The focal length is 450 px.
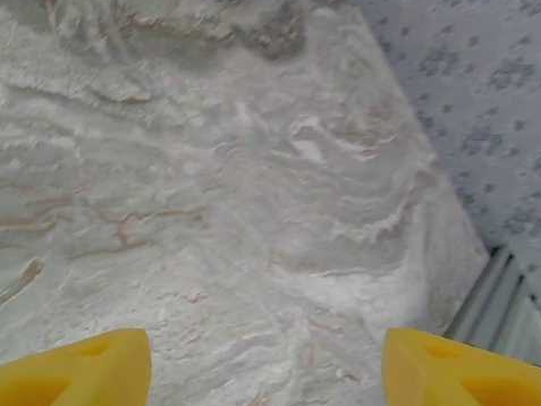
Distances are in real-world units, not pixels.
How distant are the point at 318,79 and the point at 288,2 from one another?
3.38 inches

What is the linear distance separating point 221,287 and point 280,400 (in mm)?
75

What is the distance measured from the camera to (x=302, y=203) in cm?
33.8

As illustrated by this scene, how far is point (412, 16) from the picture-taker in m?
0.57

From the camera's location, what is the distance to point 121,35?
0.28 meters

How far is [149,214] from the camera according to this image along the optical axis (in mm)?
247

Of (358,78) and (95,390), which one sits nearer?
(95,390)

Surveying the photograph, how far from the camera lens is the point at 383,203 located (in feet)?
1.37

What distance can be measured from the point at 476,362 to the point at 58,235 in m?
0.19

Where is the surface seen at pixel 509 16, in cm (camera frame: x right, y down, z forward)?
(27.5, -21.4, 50.5)

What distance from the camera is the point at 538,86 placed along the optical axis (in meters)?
0.51

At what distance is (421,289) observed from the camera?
0.41 m

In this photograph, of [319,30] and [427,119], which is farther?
[427,119]

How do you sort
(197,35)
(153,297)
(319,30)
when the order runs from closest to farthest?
(153,297) < (197,35) < (319,30)

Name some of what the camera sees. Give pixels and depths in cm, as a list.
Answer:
- patterned wall [526, 84]: 51.8 cm
- metal rail [495, 301]: 50.5 cm

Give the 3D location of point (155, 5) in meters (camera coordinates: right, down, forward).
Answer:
(-0.081, -0.140, 0.306)

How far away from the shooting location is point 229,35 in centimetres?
34.9

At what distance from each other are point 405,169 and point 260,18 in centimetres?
21.4
